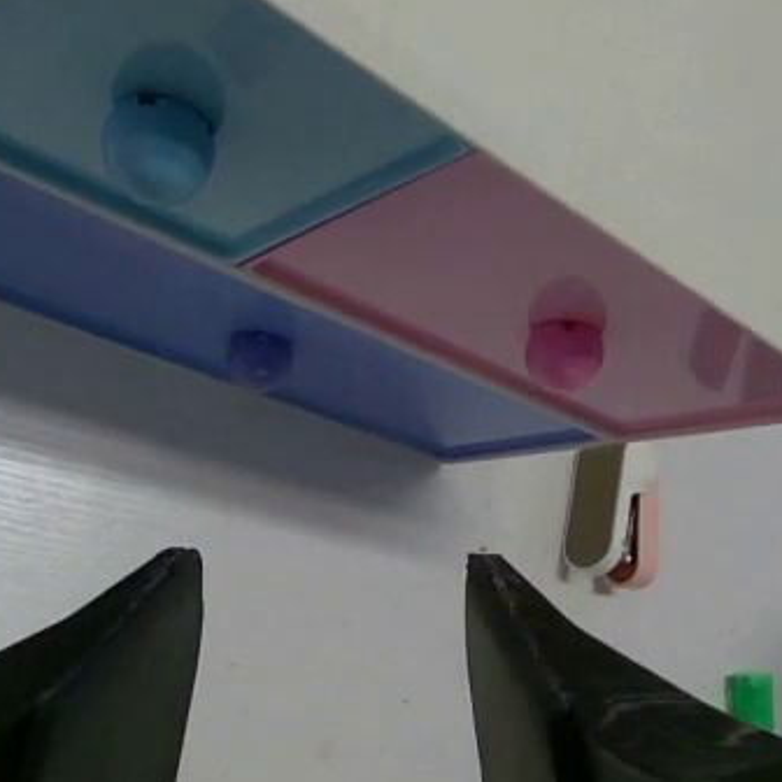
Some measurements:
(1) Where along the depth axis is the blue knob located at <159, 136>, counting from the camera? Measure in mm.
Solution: Depth: 152 mm.
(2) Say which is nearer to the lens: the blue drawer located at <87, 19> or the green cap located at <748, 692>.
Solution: The blue drawer is closest.
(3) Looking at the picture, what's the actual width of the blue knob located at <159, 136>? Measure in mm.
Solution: Around 19 mm across.
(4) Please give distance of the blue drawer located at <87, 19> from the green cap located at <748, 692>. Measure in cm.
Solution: It's about 46 cm.
